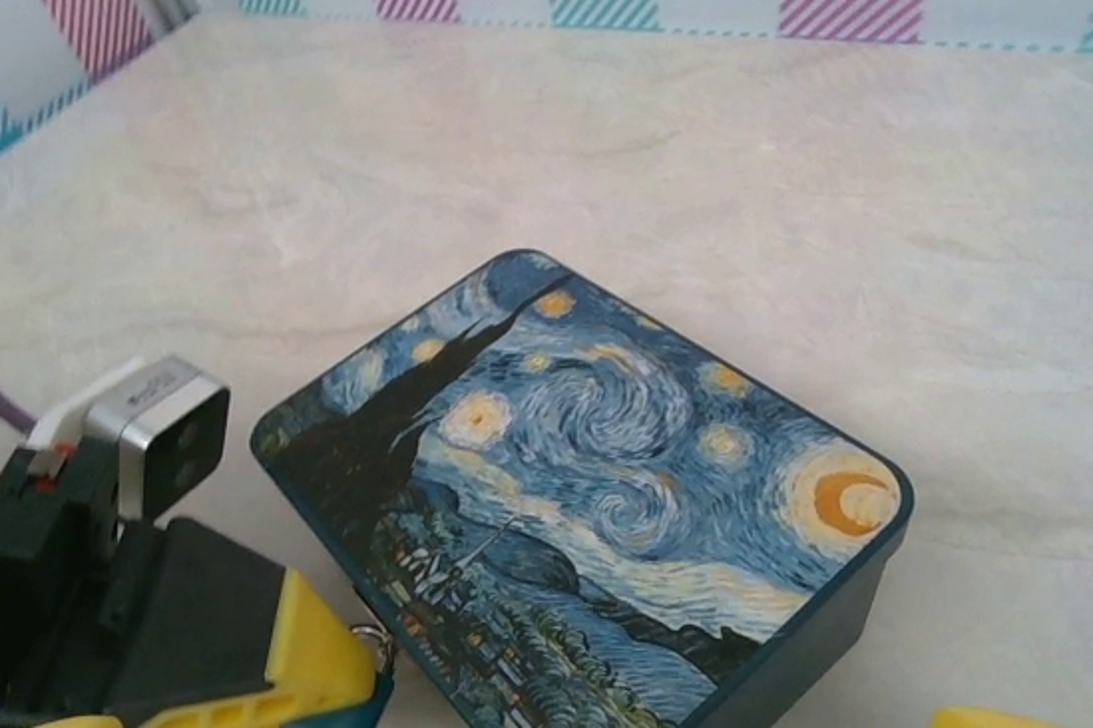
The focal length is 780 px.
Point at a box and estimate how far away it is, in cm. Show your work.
Location: (614, 542)
Edge pixels: (419, 664), (753, 382)
Size in pixels = sqrt((753 - 419)**2 + (664 - 382)**2) = 437 px
True size ~ 12.8 cm
Distance from the camera = focal length * true size / size in pixels = 780 * 12.8 / 437 = 22.8 cm
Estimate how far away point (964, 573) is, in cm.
26.4
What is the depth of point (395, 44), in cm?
61.6
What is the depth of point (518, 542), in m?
0.22
